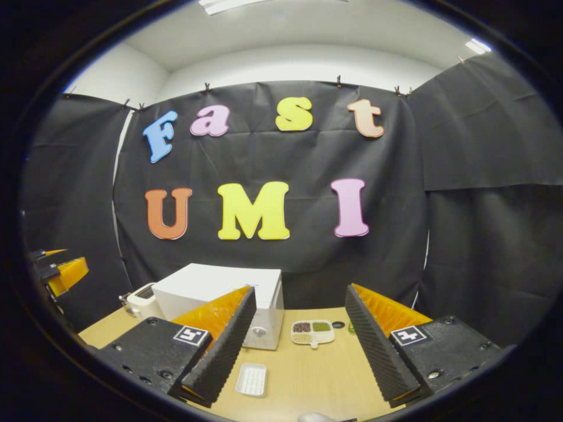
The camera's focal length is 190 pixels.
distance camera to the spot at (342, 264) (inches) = 33.6
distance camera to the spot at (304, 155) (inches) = 35.0
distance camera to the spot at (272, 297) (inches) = 19.7
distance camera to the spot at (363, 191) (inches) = 33.1
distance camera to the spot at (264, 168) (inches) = 35.7
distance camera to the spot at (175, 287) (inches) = 20.3
